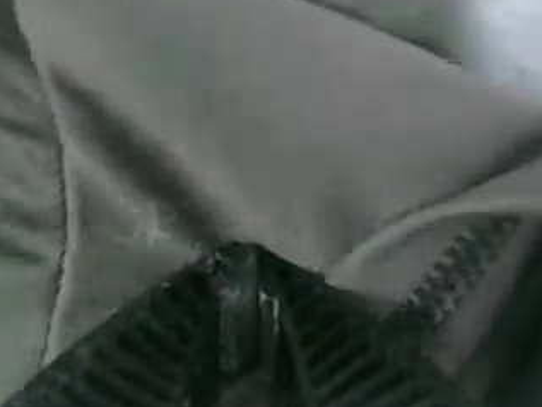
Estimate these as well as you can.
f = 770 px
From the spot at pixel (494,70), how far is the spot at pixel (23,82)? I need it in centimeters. Around 7.2 centimeters.
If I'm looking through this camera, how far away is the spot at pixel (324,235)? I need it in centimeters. I'd say 12.6 centimeters.
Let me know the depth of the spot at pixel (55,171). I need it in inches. Roughly 4.7 inches from the viewpoint.
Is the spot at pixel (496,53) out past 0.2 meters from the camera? No.
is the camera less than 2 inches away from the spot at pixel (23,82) No.
